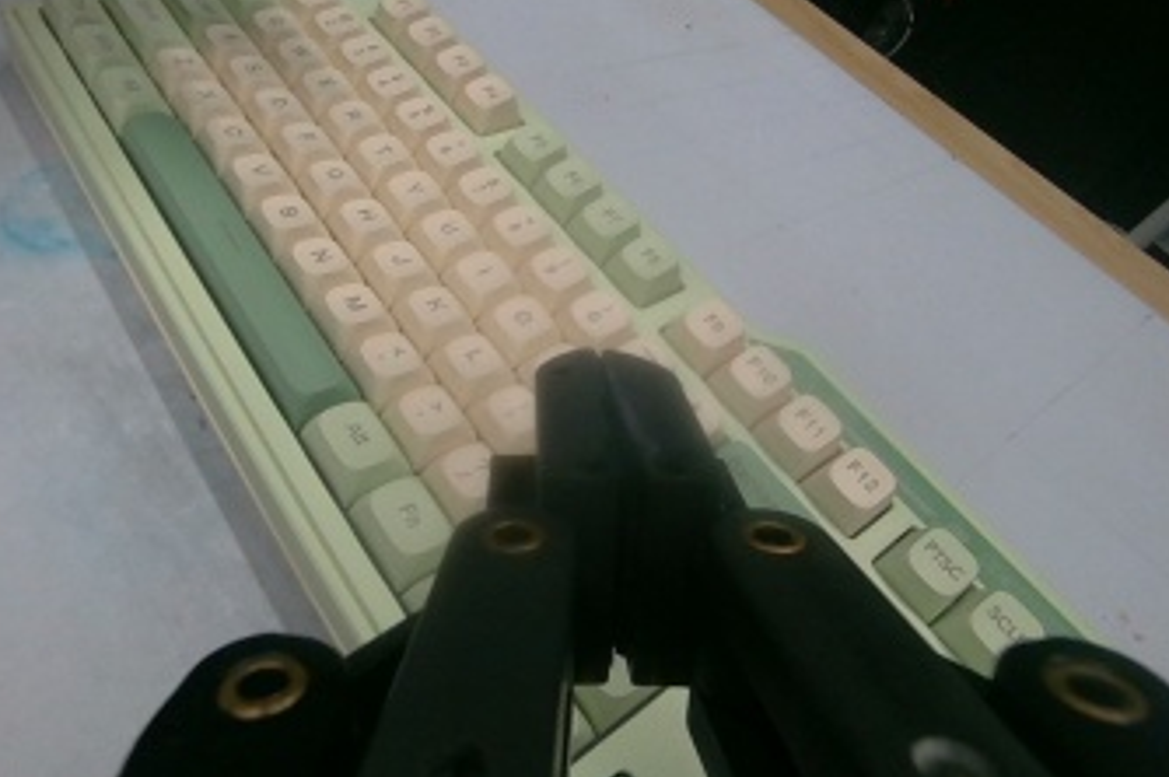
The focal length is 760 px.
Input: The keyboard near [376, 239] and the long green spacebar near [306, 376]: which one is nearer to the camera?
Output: long green spacebar
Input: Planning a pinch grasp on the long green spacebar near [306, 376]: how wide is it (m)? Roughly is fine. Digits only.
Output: 0.02
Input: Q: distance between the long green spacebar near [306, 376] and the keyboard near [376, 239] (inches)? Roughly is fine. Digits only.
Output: 2
